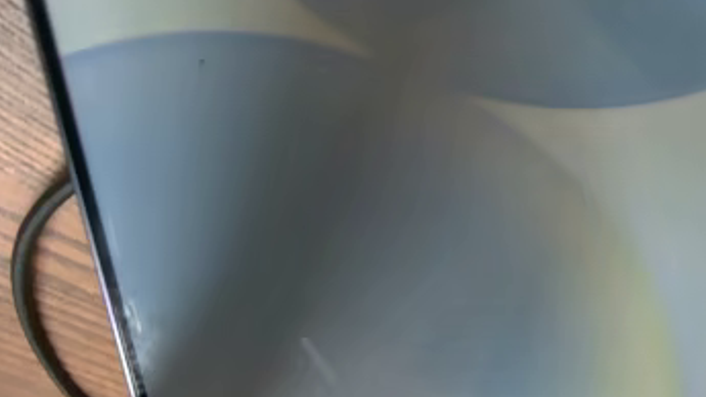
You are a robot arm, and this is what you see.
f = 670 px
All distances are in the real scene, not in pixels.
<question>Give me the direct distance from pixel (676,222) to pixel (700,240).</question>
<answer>3 mm</answer>
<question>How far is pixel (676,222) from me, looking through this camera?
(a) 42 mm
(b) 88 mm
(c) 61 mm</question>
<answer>(c) 61 mm</answer>
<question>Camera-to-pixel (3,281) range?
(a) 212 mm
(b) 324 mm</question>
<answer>(a) 212 mm</answer>
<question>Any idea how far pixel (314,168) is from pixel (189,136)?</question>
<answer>12 mm</answer>
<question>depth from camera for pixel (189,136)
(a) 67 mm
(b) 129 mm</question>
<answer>(a) 67 mm</answer>
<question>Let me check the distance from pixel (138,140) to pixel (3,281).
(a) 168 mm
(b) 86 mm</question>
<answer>(a) 168 mm</answer>
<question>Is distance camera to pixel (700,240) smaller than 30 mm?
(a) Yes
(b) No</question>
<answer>(b) No</answer>
